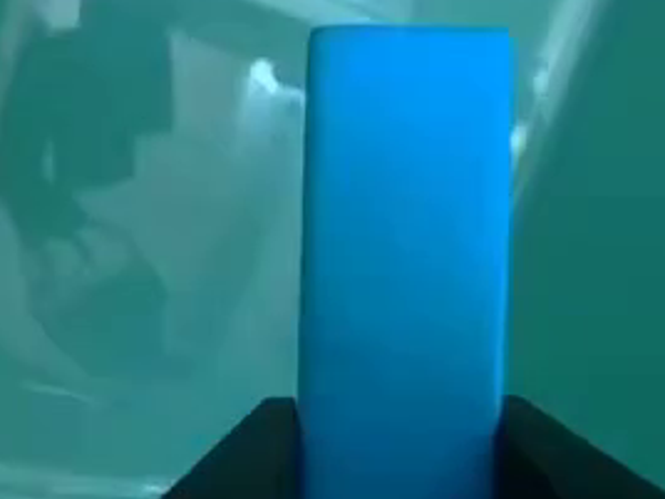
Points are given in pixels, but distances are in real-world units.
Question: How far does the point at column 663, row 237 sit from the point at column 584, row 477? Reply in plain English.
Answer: Straight line: 139 millimeters.

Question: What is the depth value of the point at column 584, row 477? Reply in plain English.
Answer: Looks like 78 millimeters.

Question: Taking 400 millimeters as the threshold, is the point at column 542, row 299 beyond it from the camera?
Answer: no

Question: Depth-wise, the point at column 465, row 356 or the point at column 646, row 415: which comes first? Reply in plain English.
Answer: Pretty sure it's the point at column 465, row 356.

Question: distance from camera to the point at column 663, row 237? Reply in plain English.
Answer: It's 202 millimeters away.

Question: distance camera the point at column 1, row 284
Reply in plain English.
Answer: Estimated at 190 millimeters.

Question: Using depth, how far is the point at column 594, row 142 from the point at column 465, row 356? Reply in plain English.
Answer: ~149 millimeters

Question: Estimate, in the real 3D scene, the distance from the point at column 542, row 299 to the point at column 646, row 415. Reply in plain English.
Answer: About 45 millimeters.

